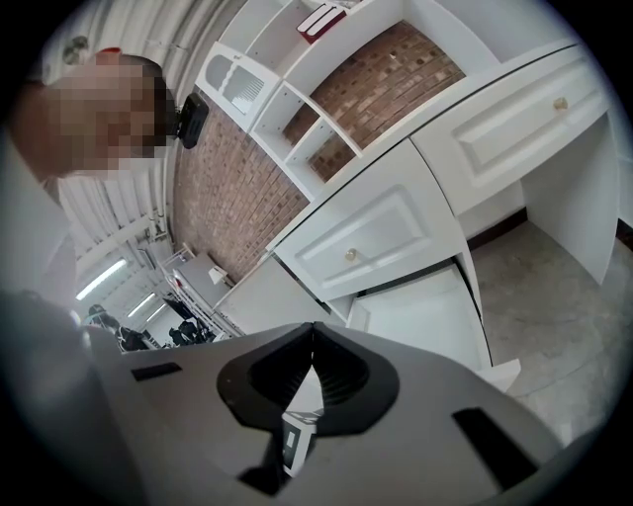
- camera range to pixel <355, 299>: 487 millimeters
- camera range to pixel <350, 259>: 286 millimeters
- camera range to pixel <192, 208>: 1642 millimeters
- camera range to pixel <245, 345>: 65 millimeters
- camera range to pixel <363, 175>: 215 millimeters
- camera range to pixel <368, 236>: 269 millimeters
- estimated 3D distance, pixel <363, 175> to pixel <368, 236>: 110 millimeters
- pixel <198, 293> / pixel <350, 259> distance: 2220 millimeters
